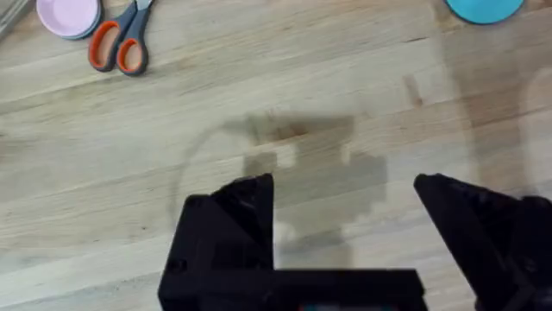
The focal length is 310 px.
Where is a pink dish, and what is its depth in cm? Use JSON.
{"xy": [66, 14], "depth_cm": 42.2}
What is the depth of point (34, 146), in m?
0.44
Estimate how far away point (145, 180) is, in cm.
43.6
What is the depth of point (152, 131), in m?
0.43
